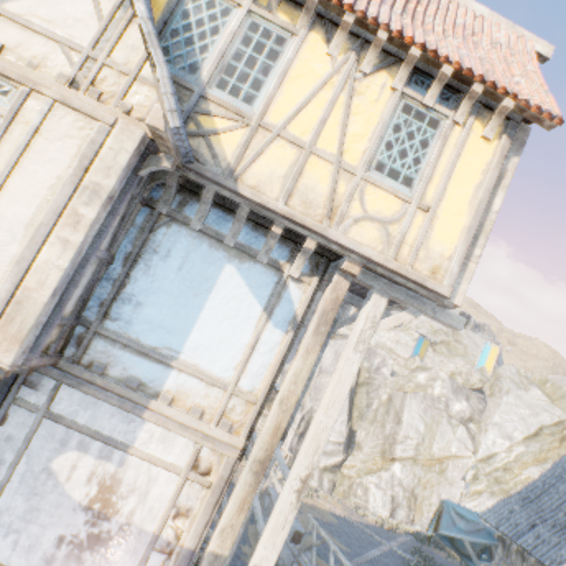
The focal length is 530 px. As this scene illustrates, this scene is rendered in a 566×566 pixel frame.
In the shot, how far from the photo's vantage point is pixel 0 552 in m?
6.97

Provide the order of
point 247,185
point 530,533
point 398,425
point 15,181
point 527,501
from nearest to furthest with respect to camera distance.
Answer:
point 15,181 < point 247,185 < point 530,533 < point 527,501 < point 398,425

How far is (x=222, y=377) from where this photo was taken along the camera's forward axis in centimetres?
738

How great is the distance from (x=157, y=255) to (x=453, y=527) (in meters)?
15.2

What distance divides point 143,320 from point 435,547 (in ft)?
77.3

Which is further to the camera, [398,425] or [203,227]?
[398,425]

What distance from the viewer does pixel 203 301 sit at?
24.3 feet

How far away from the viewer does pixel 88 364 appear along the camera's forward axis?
721cm

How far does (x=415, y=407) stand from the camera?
40.0 m

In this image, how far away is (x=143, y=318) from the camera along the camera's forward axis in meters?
7.32

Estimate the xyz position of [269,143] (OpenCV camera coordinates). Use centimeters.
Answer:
(-17, -190, 702)

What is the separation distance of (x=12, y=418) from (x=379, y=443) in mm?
36254

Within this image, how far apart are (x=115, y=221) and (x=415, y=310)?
4274 mm

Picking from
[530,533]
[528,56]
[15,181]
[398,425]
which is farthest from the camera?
[398,425]

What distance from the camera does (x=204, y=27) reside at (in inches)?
278

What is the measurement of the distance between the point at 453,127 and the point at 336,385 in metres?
4.06

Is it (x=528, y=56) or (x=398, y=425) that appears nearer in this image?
(x=528, y=56)

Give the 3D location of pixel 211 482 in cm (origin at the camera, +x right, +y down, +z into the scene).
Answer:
(-90, 260, 725)

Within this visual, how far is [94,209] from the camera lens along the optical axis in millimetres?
6208

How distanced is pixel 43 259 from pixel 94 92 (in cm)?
213

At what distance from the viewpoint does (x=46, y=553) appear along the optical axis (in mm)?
7026

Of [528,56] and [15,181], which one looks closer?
[15,181]

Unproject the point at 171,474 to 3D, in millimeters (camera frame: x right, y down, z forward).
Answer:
(-1415, 2472, 7237)
